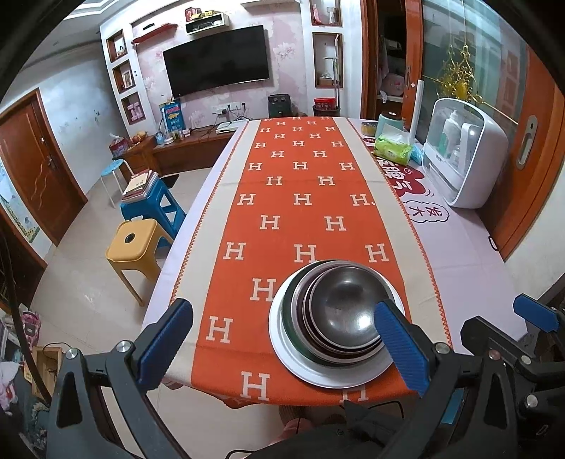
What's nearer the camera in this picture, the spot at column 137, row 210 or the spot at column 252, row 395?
the spot at column 252, row 395
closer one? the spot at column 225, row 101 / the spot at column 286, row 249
the spot at column 286, row 249
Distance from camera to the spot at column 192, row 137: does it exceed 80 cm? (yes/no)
yes
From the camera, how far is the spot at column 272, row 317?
approx. 33.5 cm
